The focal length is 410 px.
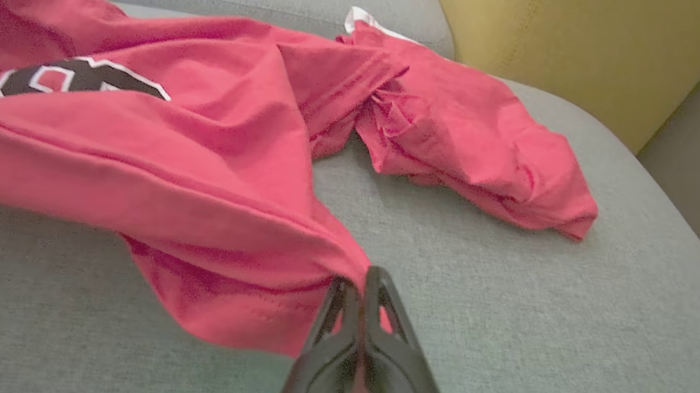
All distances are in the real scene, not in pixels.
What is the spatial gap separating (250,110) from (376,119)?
3.42 inches

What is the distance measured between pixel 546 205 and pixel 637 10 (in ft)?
1.34

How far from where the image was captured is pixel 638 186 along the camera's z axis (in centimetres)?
35.7

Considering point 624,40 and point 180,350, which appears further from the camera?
point 624,40

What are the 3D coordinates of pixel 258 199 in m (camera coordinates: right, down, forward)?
(-0.029, 0.001, 0.132)

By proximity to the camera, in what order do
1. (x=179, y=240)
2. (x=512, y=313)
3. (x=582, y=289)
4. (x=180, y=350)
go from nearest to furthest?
(x=179, y=240), (x=180, y=350), (x=512, y=313), (x=582, y=289)

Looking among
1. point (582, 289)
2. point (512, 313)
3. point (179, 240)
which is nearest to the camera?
point (179, 240)

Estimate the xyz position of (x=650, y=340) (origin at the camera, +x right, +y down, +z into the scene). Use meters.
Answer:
(0.171, 0.081, 0.221)

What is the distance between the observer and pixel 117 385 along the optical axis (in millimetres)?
151

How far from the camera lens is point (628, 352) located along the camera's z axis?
211 mm

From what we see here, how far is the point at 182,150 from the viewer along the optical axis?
154mm

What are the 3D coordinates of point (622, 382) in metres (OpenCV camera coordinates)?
(0.139, 0.095, 0.197)

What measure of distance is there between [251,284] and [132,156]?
5.5cm

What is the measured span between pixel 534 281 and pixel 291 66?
184mm

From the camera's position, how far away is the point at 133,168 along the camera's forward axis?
13.1cm

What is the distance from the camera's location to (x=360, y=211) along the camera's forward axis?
23.6cm

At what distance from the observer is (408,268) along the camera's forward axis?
0.706ft

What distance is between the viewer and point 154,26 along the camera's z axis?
0.846 ft

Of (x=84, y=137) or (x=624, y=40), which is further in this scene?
(x=624, y=40)

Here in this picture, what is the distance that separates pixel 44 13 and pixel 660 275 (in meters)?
0.40

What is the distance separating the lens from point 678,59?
0.54 metres

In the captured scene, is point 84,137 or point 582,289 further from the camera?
point 582,289

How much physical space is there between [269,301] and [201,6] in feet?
1.69
